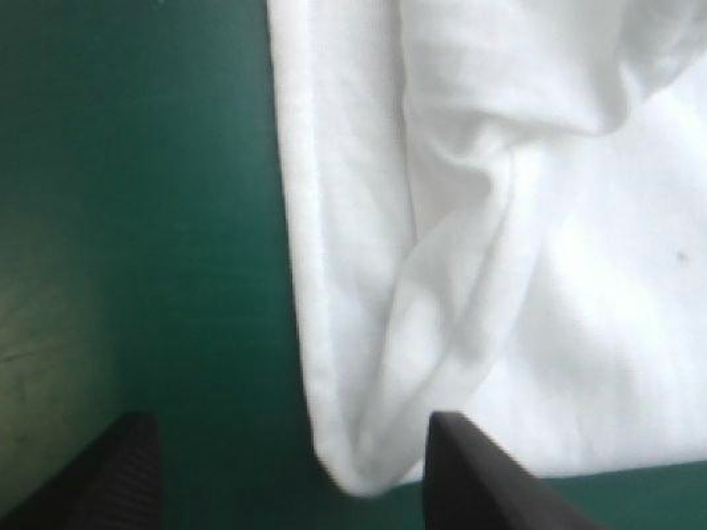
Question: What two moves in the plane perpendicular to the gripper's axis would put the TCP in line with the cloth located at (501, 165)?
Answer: 4.3 cm right; 4.7 cm up.

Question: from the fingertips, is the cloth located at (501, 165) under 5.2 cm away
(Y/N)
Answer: N.

